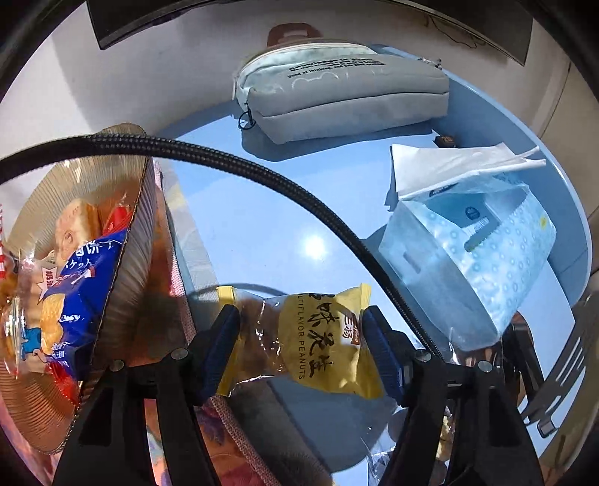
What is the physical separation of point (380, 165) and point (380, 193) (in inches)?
1.31

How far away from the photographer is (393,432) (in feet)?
0.293

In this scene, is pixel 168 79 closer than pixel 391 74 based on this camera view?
No

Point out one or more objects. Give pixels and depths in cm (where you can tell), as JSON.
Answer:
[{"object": "yellow peanut packet", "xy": [318, 348], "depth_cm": 9.4}, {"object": "plate", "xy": [131, 254], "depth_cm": 8.3}, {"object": "blue biscuit packet", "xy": [71, 295]}, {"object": "tissue pack", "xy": [472, 254]}, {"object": "black cable", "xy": [300, 202]}, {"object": "blue table", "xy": [262, 209], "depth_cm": 16.5}]

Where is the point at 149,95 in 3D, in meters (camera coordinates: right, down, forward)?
(-0.202, -0.213, 0.211)

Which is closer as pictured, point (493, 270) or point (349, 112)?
point (493, 270)

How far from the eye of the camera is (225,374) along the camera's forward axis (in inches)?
3.44

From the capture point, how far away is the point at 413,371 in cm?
6.4

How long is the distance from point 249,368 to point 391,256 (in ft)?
0.320

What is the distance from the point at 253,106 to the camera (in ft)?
0.503

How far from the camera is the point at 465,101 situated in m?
0.151

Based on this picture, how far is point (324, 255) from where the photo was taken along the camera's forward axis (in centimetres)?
14.3

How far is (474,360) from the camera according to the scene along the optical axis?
95 millimetres

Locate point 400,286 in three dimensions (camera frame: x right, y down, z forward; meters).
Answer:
(0.061, 0.022, 0.126)

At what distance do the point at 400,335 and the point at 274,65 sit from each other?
0.256 m

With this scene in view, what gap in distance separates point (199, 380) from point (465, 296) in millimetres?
108

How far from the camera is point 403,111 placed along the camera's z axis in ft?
0.592

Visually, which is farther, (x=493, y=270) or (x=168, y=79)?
(x=168, y=79)
